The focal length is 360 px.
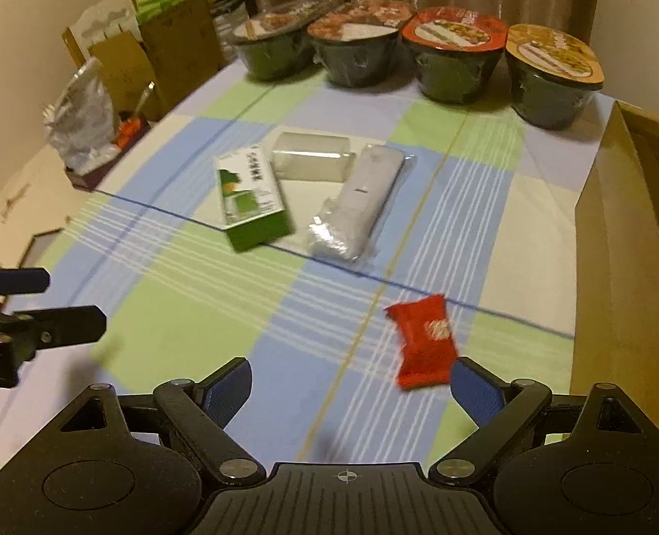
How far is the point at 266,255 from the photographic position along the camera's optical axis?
325 mm

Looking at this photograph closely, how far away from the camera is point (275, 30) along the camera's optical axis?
0.450 metres

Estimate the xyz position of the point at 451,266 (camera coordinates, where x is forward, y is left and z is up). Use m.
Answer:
(0.291, -0.099, 0.001)

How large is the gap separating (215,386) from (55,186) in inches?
51.40

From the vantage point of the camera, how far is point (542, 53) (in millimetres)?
341

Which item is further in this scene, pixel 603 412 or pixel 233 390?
pixel 233 390

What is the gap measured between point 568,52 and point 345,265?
0.406 metres

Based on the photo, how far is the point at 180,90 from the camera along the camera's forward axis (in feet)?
3.569

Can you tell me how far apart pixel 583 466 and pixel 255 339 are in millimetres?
250

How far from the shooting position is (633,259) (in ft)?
0.507

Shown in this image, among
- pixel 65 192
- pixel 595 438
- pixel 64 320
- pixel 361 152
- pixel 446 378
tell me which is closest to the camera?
pixel 595 438

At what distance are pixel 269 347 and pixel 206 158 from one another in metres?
0.271

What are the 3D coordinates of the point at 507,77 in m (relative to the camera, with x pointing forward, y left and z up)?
(0.460, -0.263, 0.286)

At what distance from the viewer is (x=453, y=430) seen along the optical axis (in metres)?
0.216

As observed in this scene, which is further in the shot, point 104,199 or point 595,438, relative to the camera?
point 104,199

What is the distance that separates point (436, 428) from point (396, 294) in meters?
0.108

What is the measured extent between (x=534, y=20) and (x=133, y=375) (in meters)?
1.488

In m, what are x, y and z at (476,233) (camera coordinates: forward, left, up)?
(0.307, -0.127, 0.030)

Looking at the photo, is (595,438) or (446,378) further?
(446,378)

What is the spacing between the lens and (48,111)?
81.3 cm

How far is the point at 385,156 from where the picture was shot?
1.197 feet

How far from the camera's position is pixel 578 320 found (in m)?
0.239

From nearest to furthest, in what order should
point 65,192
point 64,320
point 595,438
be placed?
point 595,438 → point 64,320 → point 65,192
